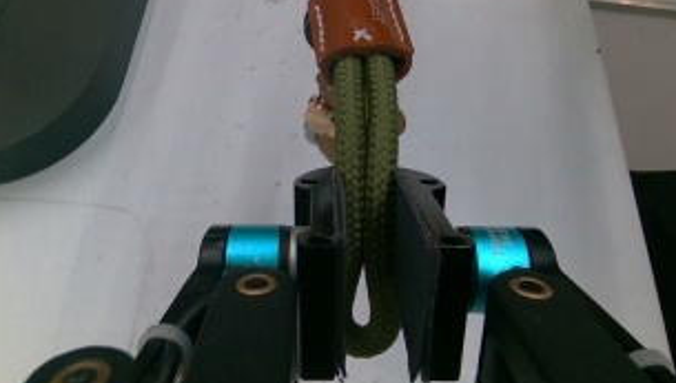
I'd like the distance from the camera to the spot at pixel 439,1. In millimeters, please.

328 mm

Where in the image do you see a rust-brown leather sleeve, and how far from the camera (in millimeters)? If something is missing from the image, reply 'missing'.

360,25, 99 mm

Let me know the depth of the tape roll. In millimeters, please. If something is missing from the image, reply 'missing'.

missing

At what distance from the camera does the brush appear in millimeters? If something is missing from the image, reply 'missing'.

missing

